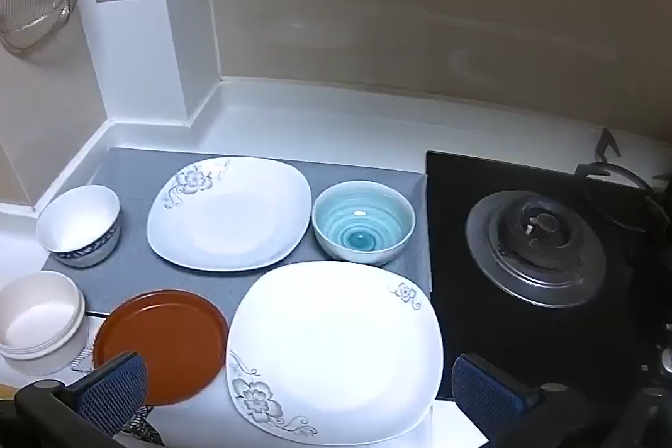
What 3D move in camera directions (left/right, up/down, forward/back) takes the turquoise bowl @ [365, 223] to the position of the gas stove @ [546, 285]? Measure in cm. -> right by 22.2 centimeters / down by 7.8 centimeters / back by 7.5 centimeters
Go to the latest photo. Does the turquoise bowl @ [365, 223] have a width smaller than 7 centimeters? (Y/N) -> N
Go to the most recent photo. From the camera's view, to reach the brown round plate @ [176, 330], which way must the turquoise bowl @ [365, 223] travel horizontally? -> left
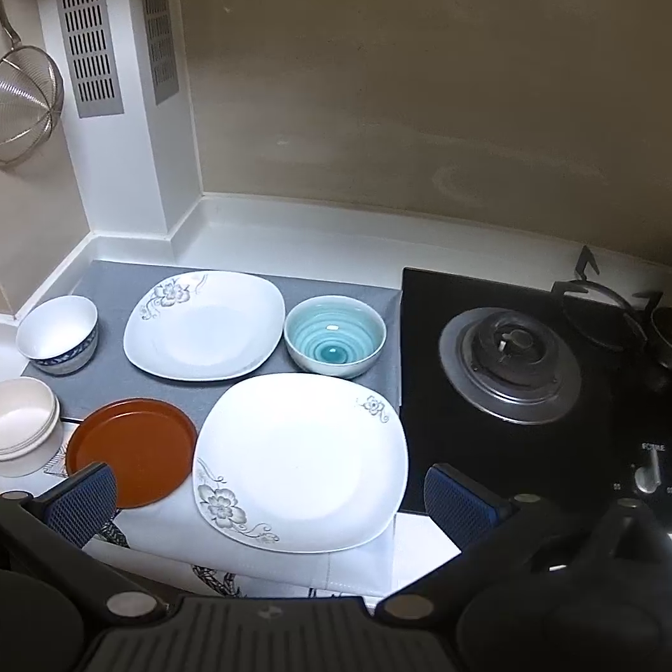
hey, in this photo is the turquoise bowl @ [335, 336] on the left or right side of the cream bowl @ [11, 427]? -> right
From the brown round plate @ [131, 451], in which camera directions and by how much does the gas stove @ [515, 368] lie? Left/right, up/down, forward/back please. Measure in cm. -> right by 45.6 centimeters / up by 9.2 centimeters / forward by 2.2 centimeters
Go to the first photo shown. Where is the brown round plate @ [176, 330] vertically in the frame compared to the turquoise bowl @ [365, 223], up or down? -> down
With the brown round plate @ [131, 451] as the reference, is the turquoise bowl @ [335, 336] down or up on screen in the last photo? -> up
